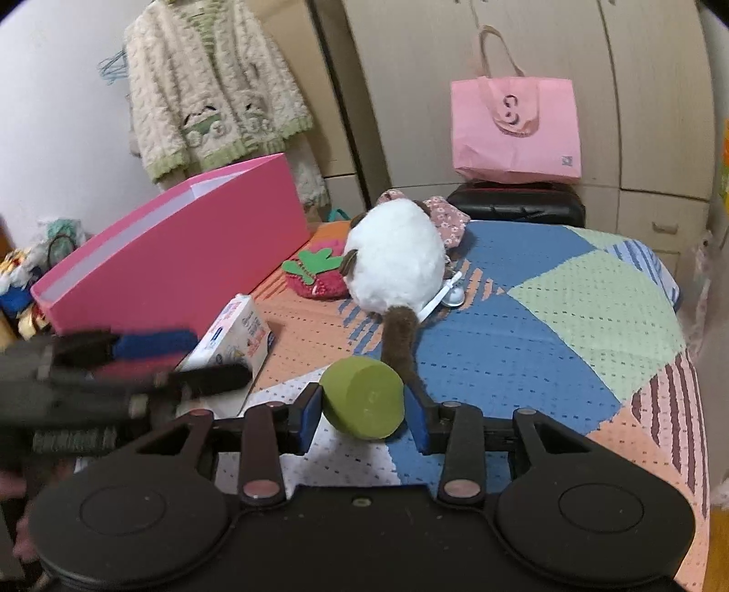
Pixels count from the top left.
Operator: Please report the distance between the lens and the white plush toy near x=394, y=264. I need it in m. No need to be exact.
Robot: Its depth is about 0.21 m.
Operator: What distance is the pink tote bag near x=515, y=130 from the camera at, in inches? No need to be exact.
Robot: Maybe 25 in.
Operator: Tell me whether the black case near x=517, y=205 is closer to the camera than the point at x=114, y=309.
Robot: Nope.
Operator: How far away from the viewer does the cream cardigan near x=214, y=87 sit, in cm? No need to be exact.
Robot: Depth: 75 cm.
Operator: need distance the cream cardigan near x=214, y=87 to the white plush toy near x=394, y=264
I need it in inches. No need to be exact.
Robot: I'd say 37 in.
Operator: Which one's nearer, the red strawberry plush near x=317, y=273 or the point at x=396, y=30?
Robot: The red strawberry plush near x=317, y=273 is the nearer one.
